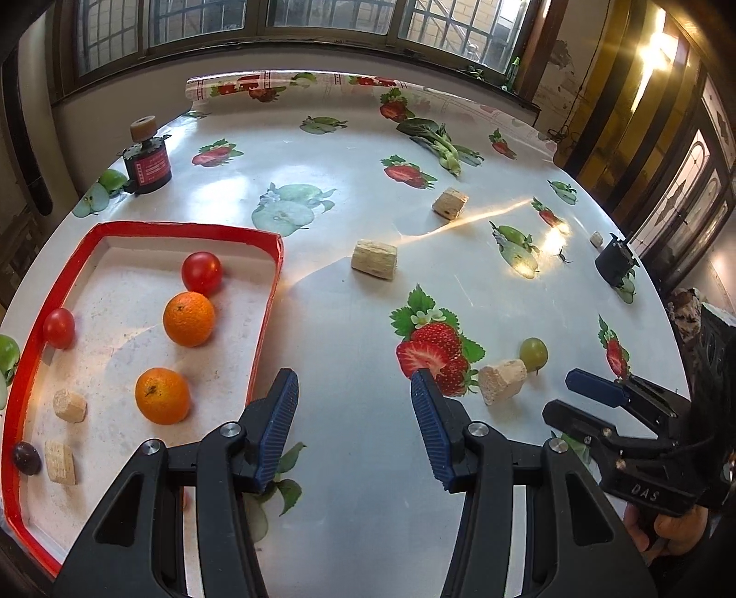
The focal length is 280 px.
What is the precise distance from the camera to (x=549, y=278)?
0.28m

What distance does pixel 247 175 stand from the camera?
30.0 centimetres

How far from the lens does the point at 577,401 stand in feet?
0.64

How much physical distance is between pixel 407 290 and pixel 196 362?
0.17 metres

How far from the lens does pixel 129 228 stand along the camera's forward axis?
0.19 m

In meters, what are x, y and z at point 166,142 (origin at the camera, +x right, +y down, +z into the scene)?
(-0.312, -0.265, 0.340)

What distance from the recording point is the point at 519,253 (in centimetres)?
29.8

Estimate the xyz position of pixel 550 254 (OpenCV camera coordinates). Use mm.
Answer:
(271, -65, 317)

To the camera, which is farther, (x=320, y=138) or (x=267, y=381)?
(x=320, y=138)

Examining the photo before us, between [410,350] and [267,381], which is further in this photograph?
[410,350]

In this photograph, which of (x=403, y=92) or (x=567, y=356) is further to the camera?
(x=403, y=92)

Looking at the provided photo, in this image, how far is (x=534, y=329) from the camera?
0.766 ft

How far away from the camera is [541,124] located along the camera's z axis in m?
1.01

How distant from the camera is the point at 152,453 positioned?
60mm

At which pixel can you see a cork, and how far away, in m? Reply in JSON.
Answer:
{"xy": [143, 129], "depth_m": 0.207}

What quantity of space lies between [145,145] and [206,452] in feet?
1.14

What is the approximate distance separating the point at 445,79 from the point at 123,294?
137.6 cm

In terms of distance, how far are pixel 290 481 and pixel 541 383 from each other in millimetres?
213

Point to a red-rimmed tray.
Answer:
(269, 295)

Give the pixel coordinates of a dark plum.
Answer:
[25,458]
